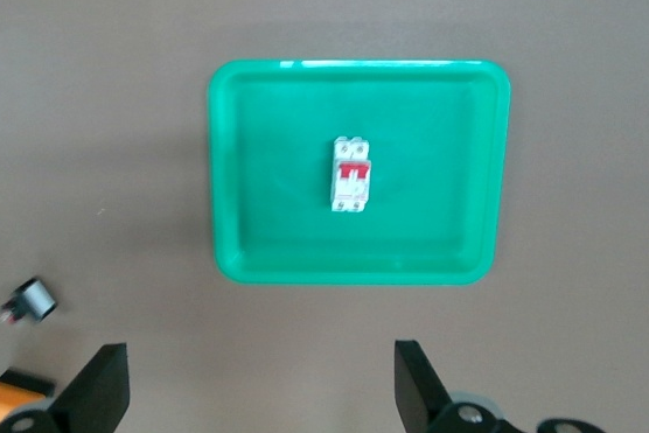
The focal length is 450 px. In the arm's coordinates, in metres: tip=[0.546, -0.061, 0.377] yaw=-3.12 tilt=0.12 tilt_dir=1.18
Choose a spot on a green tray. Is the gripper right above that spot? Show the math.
Green tray: at (432, 118)
Where the gripper would land: (293, 163)
Offset right in the picture ~ 0.161 m
Offset up in the picture ~ 0.052 m
Picture right, in the arm's axes = (cos(yaw), sin(yaw)) = (cos(-3.12), sin(-3.12)) = (-1.000, -0.022)
Picture up, in the arm's axes = (-sin(yaw), cos(yaw)) = (0.022, -1.000)
Move = offset right * picture right + offset up * picture up = 0.161 * (-1.000, -0.022) + 0.052 * (0.022, -1.000) = (-0.160, -0.056) m
Target = tip + move = (0.546, -0.061) + (-0.160, -0.056) = (0.386, -0.117) m
Length of the move = sqrt((-0.160)**2 + (-0.056)**2) = 0.170 m
Lined up (within 0.02 m)? 0.170 >= 0.02, so no
